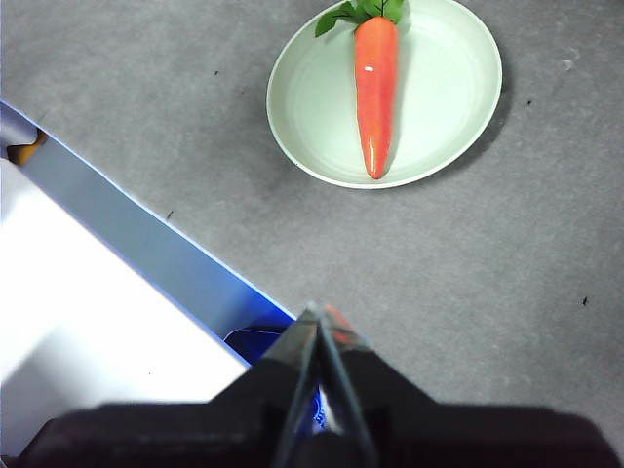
Input: distance camera the surface at x=470, y=338
A. 1.39 m
B. 0.66 m
C. 0.32 m
Output: C
Input: How far away does the surface at x=335, y=107 sit from the point where this was shot?
A. 0.76 m
B. 0.40 m
Output: B
Input: Is the camera more than 0.1 m away from the surface at x=506, y=282?
A. No
B. Yes
Output: B
Input: depth of the surface at x=353, y=45
A. 0.42 m
B. 0.65 m
Output: A
